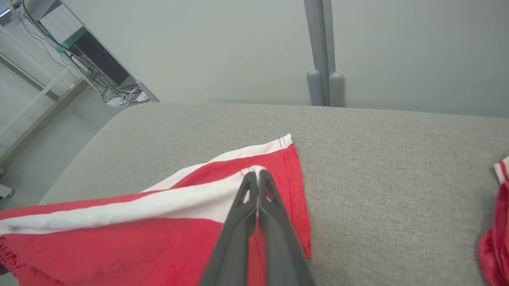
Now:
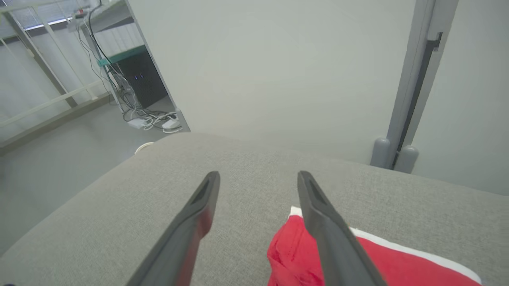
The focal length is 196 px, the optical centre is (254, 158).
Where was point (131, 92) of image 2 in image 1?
[100, 72]
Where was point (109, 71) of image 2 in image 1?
[71, 56]
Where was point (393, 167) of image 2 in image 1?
[330, 95]
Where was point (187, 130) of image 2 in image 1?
[156, 100]
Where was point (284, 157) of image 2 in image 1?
[195, 110]
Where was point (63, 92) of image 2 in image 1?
[41, 88]
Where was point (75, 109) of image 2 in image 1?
[59, 102]
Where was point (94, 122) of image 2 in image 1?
[78, 111]
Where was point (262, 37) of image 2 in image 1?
out of view
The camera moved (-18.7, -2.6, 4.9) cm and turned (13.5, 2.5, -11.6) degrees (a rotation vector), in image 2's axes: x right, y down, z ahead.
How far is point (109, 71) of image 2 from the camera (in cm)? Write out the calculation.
In image 1: (71, 56)
Lens distortion: too large to triangulate
Estimated depth ≈ 160.3 cm
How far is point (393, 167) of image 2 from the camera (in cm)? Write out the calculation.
In image 1: (330, 95)
Lens distortion: small
Without the rotation = (330, 95) rotated by (-13.5, -2.5, 11.6) degrees = (324, 158)
Parallax in x = 324 − 393 = -69 px
Pixels from centre = 324 − 254 = 70 px
Depth = (focal length × move right − pixels from centre × move ahead) ÷ parallax = (196 × (-18.7) − 70 × 4.9) ÷ (-69) = (-3665.2 − 343) ÷ (-69) = -4008.2 ÷ (-69) = 58.1 cm
